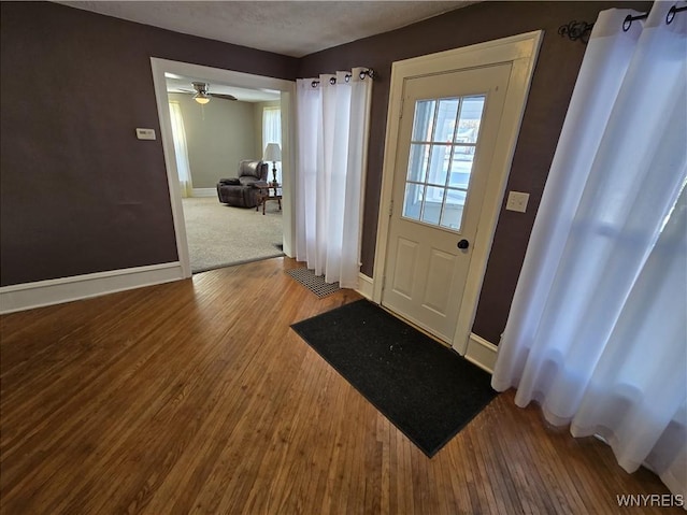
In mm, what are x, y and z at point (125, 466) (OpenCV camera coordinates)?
(-1028, 982, 1354)

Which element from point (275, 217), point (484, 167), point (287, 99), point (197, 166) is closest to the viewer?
point (484, 167)

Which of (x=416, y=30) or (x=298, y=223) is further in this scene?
(x=298, y=223)

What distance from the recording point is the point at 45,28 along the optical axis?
211cm

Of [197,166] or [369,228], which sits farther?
[197,166]

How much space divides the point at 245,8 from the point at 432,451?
301cm

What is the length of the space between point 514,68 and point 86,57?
123 inches

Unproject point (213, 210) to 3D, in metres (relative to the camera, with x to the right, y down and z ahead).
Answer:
(-2.79, -1.02, 6.18)

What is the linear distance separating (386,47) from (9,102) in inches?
113

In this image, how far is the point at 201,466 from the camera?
137cm

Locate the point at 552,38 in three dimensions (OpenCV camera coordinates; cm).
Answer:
(107, -113, 148)

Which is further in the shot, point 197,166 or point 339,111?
point 197,166

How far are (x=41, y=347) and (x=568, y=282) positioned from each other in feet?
11.2

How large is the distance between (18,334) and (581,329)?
377 cm

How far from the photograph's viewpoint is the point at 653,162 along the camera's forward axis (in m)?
1.20

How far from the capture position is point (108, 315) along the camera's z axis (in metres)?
2.48

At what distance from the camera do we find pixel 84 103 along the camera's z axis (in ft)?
7.70

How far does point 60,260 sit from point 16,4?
6.19 feet

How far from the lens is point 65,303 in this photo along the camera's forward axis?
2608 millimetres

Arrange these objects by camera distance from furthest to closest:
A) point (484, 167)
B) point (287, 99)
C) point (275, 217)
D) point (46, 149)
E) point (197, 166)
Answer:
point (197, 166) > point (275, 217) > point (287, 99) > point (46, 149) > point (484, 167)

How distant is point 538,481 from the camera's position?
4.54ft

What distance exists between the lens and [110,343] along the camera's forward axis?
2.15m

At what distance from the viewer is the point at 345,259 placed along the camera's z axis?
3043 mm
